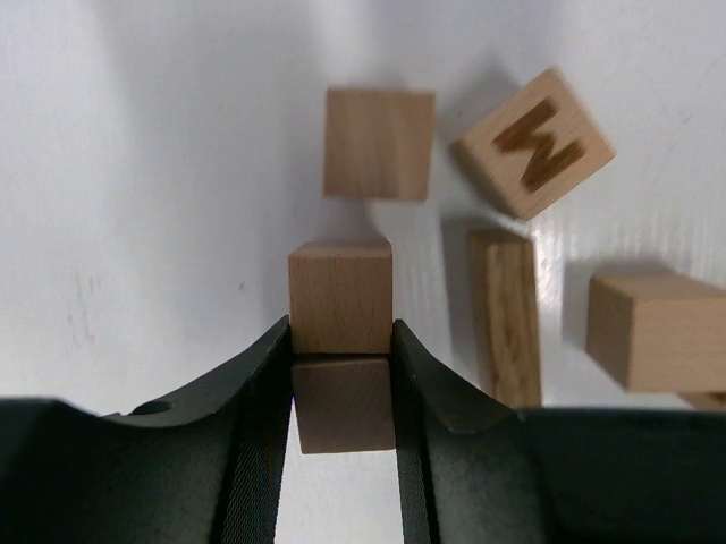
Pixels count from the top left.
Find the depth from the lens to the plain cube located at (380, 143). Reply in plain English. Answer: It's roughly 12.1 cm from the lens.
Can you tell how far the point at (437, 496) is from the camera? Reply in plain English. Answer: That's 6.1 cm.
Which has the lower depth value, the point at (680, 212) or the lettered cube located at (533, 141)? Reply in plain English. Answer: That's the lettered cube located at (533, 141).
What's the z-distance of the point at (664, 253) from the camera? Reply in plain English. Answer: The camera is 15.0 cm from the point at (664, 253).
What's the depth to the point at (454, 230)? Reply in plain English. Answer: Roughly 15.3 cm.
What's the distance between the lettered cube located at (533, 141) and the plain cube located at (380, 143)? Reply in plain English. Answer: approx 4.1 cm
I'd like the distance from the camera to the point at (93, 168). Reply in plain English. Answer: Around 15.8 cm.
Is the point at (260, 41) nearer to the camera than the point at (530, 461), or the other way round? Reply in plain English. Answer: That would be the point at (530, 461).
